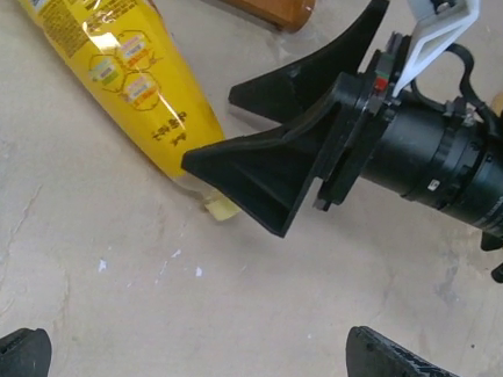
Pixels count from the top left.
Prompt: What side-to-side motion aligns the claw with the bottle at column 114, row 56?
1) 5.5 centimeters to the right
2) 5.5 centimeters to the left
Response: 2

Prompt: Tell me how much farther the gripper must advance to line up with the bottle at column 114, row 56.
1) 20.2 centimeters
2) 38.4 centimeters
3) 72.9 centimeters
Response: 1

